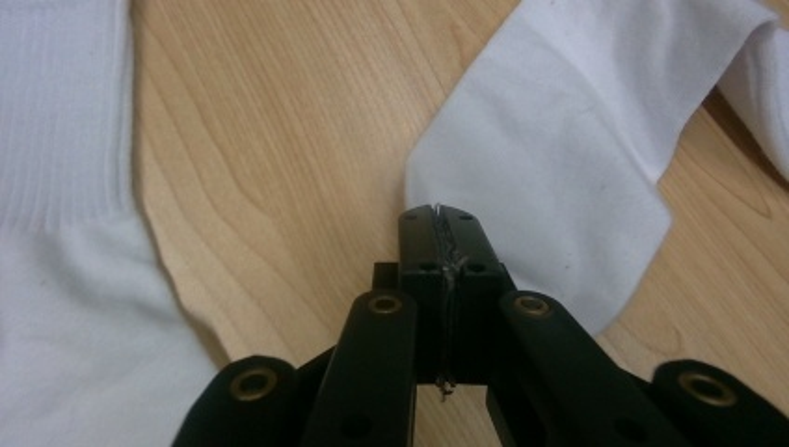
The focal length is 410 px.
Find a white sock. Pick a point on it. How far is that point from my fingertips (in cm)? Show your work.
Where the fingertips would meet: at (425, 246), depth ≈ 11.2 cm
White sock: at (544, 151), depth ≈ 12.9 cm
Ahead = object depth - fingertip depth = 12.9 - 11.2 = 1.7 cm
Right of the fingertips ≈ 3.9 cm
Down from the fingertips ≈ -2.9 cm
Straight-line distance = √(ahead² + right² + down²) = √(1.7² + 3.9² + (-2.9)²) = 5.1 cm
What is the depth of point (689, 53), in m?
0.13
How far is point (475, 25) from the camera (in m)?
0.16
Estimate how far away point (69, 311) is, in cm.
11.2
